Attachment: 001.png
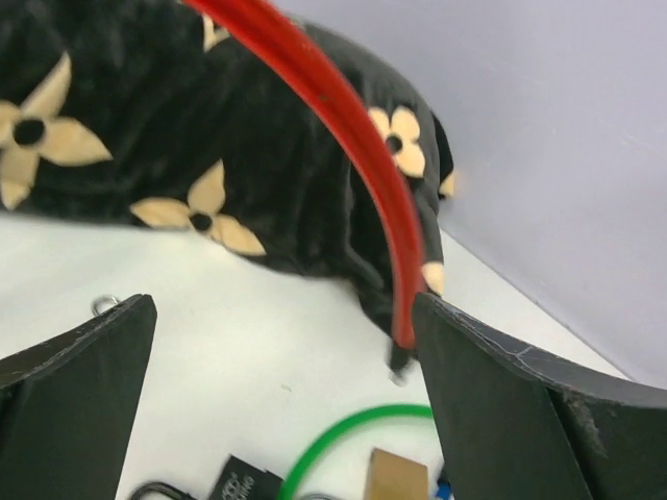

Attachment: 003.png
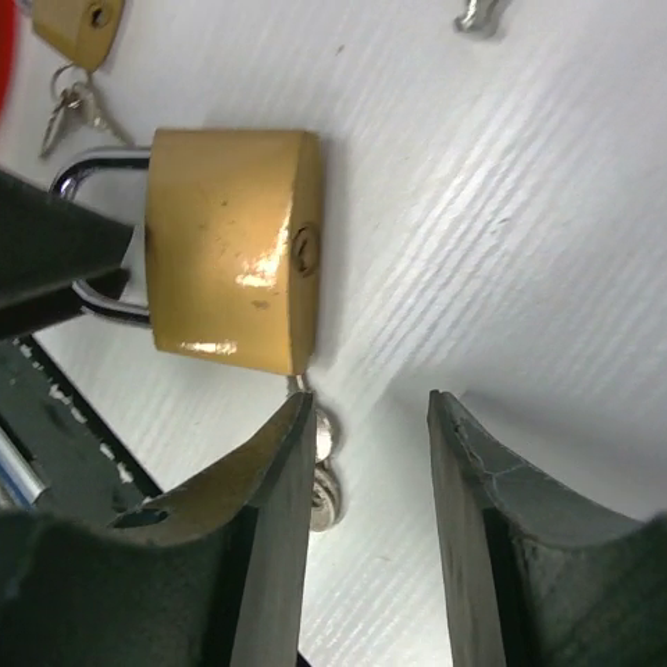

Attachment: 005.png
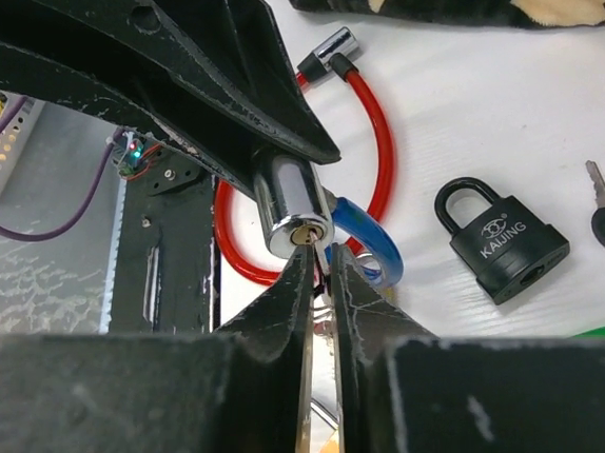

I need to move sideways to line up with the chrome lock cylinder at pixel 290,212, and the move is 1.1 cm to the left.
